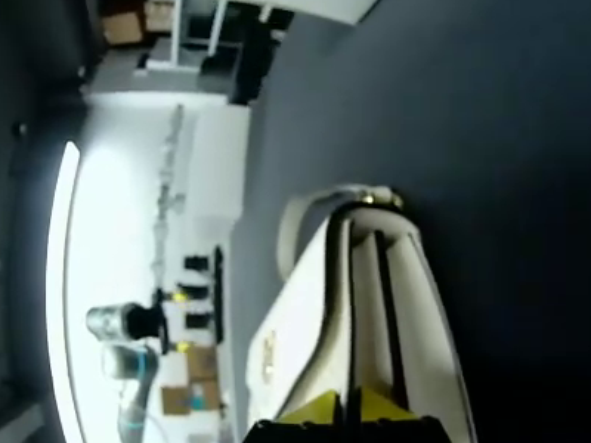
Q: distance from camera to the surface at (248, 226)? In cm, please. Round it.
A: That's 65 cm.
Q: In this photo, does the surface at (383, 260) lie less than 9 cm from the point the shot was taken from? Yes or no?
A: No
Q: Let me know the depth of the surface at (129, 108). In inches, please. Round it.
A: Estimated at 124 in.
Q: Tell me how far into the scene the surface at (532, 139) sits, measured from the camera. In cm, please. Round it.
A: The surface at (532, 139) sits about 8 cm away.
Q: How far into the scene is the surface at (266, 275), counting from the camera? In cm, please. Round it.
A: Its depth is about 45 cm.
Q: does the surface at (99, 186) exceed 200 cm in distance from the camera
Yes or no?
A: Yes
